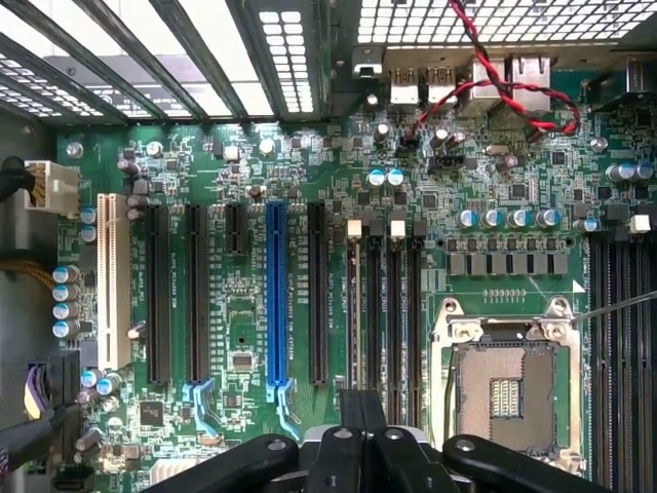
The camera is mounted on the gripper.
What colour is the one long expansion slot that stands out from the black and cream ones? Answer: Blue
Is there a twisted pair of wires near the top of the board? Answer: Yes, a twisted pair runs down from the top edge.
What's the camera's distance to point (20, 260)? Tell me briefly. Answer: The camera is separated from point (20, 260) by 188 millimetres.
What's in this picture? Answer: A top-down view inside a computer case, showing a green motherboard with expansion slots, memory slots and a CPU socket, and a black gripper at the bottom edge.
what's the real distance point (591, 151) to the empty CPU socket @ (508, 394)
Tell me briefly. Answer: The Euclidean distance from point (591, 151) to the empty CPU socket @ (508, 394) measures 133 millimetres.
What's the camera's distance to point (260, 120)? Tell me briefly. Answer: Relative to the camera, point (260, 120) sits at a depth of 208 millimetres.
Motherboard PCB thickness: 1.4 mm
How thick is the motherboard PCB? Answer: 1.4 mm
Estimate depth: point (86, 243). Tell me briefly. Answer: The range from the camera to point (86, 243) is 204 millimetres.
